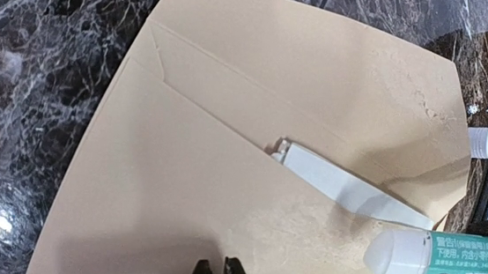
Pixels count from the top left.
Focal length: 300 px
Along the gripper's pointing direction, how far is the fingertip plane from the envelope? Something like 0.037 m.
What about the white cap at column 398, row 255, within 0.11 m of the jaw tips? Yes
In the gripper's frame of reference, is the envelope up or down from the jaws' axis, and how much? Target offset 0.058 m up.
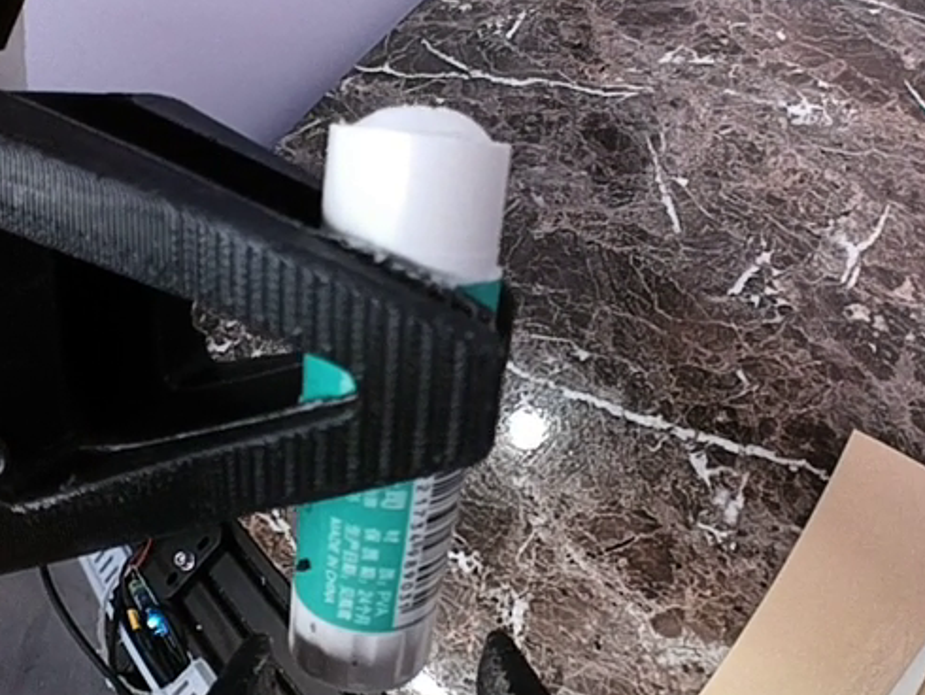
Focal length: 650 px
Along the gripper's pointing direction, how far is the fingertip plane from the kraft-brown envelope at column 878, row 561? Something like 0.101 m.
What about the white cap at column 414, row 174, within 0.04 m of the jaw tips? No
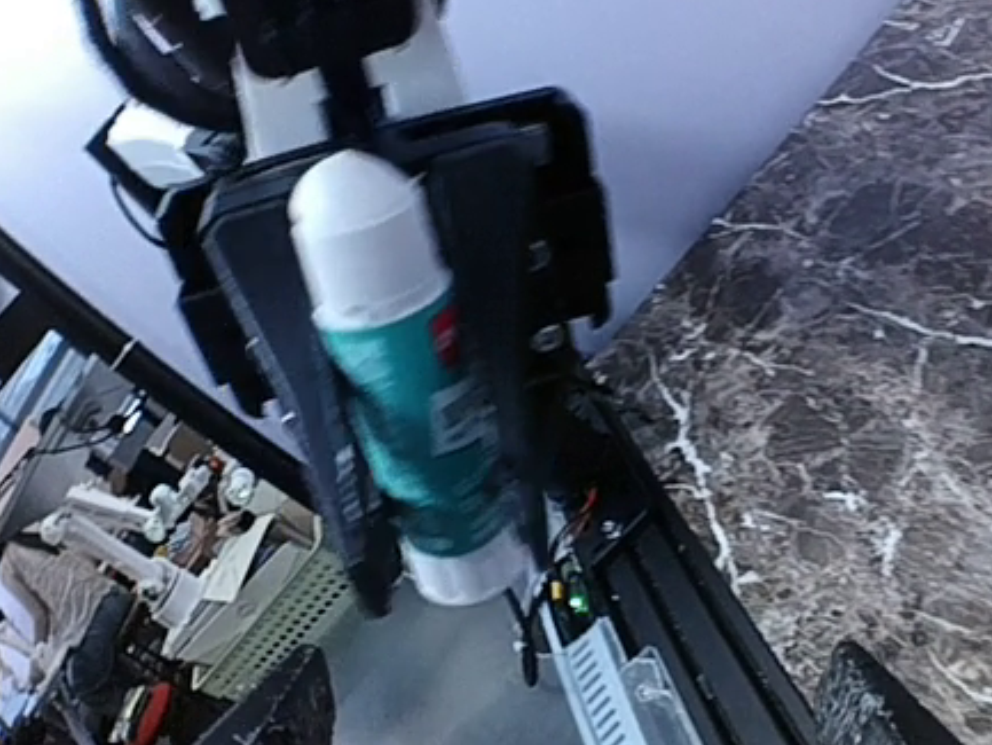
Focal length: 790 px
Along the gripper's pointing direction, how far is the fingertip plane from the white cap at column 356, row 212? Something like 0.049 m.
